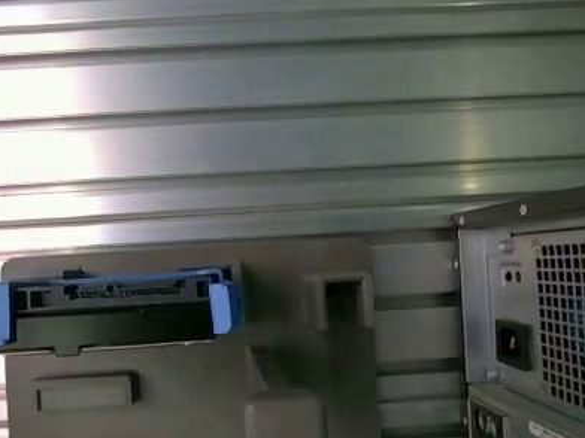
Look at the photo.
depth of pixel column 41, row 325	7.5 inches
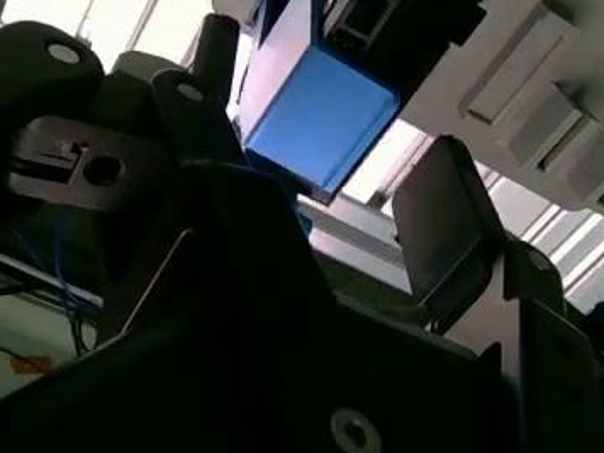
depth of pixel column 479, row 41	11.0 inches
